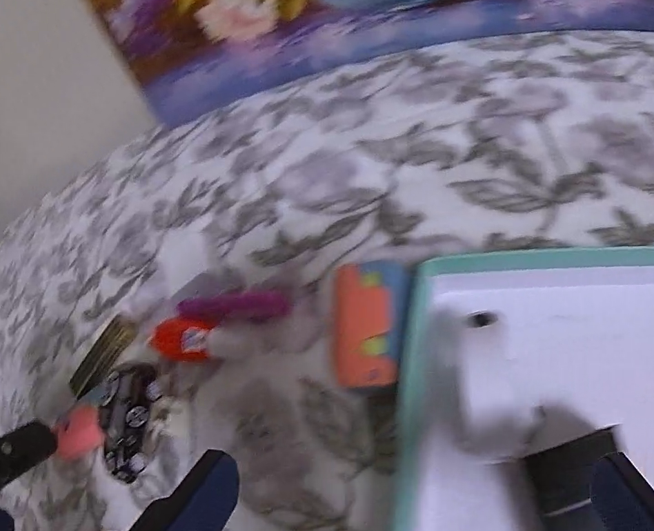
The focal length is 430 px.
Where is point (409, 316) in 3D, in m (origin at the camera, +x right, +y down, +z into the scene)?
(0.041, 0.025, 0.208)

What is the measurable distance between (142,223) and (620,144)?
16.07 inches

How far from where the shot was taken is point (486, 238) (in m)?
0.227

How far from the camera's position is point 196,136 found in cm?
43.3

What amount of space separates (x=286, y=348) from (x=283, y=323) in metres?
0.017

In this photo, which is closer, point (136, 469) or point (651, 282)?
point (651, 282)

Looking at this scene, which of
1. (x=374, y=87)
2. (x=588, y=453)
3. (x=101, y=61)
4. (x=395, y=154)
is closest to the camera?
(x=588, y=453)

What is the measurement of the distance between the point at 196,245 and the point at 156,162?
216 millimetres

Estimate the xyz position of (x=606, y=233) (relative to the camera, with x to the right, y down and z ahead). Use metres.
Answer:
(0.152, -0.023, 0.198)

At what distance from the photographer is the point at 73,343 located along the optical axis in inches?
13.80

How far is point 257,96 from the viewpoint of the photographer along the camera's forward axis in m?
0.426

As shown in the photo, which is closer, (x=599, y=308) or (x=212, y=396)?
(x=599, y=308)

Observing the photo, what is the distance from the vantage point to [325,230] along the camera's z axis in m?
0.279

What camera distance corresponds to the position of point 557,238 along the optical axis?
209 millimetres

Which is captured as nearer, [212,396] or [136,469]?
[136,469]

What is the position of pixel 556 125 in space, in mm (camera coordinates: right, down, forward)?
(152, -103, 252)

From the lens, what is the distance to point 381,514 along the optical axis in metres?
0.173

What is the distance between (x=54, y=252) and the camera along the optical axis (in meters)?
0.471

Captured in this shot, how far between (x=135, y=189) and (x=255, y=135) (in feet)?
0.522

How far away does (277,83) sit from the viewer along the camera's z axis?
0.419 m

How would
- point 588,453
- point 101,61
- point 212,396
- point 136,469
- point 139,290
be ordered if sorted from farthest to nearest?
point 101,61 > point 139,290 > point 212,396 > point 136,469 > point 588,453

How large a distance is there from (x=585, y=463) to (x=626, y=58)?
33.6 centimetres

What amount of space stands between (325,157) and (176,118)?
248 mm
